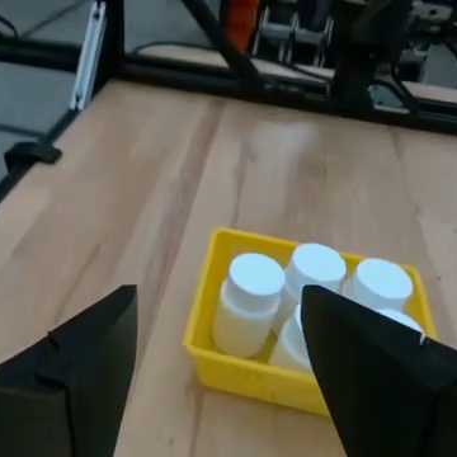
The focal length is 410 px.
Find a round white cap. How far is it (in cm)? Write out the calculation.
Pixel: (257, 278)
Edges: (229, 279), (283, 285)
Size in pixels = √((283 - 229)² + (285 - 279)²) = 54 px
Actual size ≈ 3.5 cm
Distance = focal length × actual size / size in pixels = 410 × 3.5 / 54 = 26.6 cm
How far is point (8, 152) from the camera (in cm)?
46.9
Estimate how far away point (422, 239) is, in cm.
41.1
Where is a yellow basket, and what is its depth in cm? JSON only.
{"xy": [243, 376], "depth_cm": 25.7}
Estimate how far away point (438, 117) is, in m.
0.580
